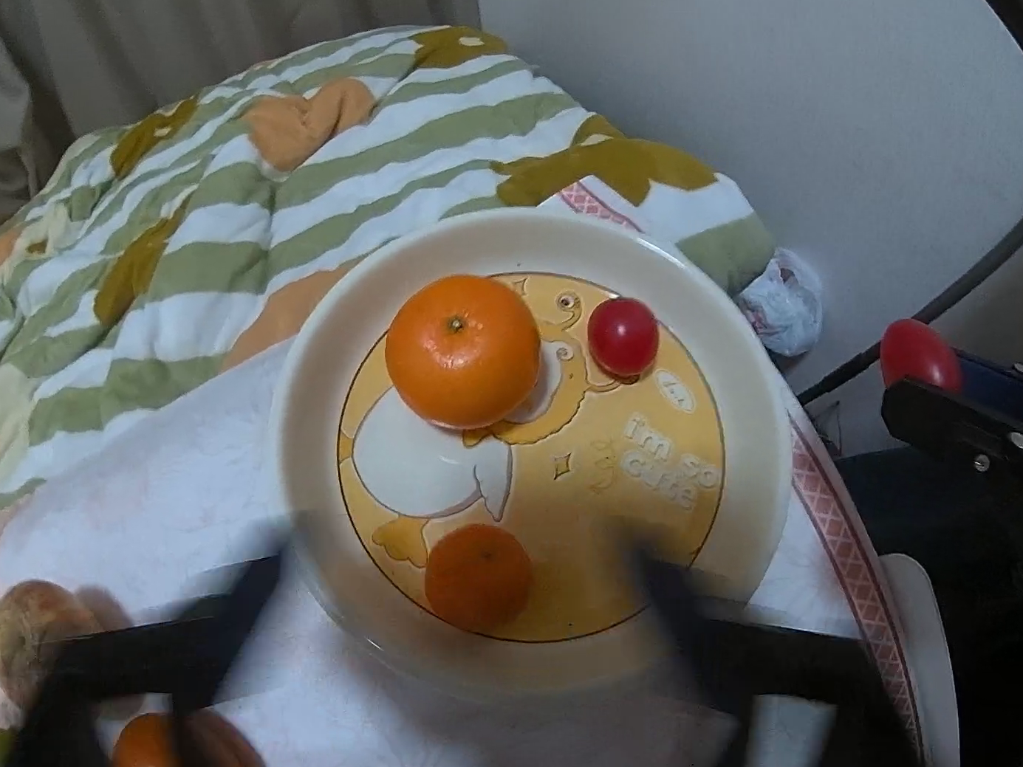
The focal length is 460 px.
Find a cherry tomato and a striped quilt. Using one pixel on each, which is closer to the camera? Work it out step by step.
Cherry tomato: pixel (623, 333), depth ≈ 17.4 cm
Striped quilt: pixel (247, 170), depth ≈ 50.8 cm
Comparison: 17.4 < 50.8
Answer: cherry tomato
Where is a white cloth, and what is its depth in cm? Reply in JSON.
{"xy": [158, 480], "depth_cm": 18.7}
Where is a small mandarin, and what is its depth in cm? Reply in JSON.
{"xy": [479, 576], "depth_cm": 14.0}
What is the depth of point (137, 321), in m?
0.41
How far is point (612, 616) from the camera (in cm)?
14.9
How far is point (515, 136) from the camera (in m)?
0.55
